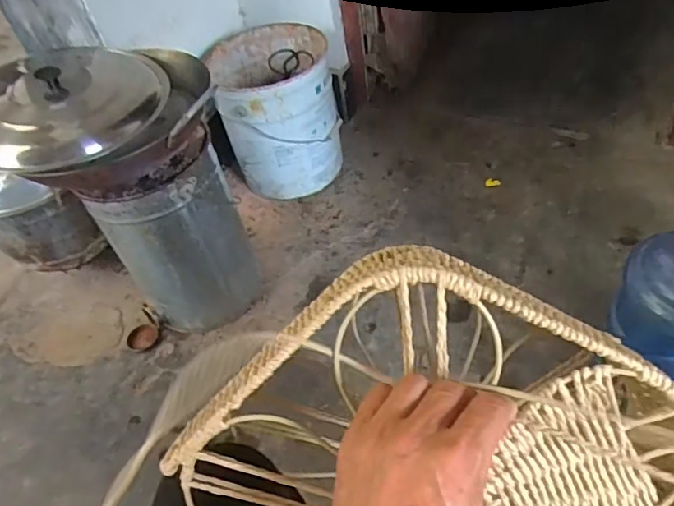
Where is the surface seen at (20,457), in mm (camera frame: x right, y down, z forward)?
(-587, 380, 1014)

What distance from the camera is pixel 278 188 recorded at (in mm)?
1346

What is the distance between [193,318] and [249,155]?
41.5 cm

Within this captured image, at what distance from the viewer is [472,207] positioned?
1244 millimetres

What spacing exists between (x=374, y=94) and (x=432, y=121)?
204 mm

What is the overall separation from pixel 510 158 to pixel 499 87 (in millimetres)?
465

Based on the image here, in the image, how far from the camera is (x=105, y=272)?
4.217ft

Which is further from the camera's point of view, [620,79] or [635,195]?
[620,79]

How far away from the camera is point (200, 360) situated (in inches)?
43.29

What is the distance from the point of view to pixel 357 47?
1.435m

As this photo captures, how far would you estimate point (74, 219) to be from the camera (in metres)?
1.134

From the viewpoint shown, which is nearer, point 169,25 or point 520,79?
point 169,25

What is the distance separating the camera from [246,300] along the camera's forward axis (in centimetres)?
114.5

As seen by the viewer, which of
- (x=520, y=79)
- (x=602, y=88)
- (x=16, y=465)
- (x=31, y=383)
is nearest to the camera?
(x=16, y=465)

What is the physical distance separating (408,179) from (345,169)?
6.52 inches

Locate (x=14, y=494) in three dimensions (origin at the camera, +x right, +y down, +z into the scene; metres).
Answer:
(-0.563, 0.421, 0.955)

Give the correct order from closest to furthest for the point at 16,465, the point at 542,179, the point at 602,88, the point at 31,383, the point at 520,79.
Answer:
the point at 16,465
the point at 31,383
the point at 542,179
the point at 602,88
the point at 520,79

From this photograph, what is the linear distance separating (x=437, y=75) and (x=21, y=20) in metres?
1.156

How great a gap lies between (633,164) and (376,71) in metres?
0.693

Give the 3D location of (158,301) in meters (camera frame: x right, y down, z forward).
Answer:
(-0.359, 0.097, 1.099)

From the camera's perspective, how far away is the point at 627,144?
51.19 inches

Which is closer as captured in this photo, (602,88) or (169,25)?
(169,25)

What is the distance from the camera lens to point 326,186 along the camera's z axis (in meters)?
1.374
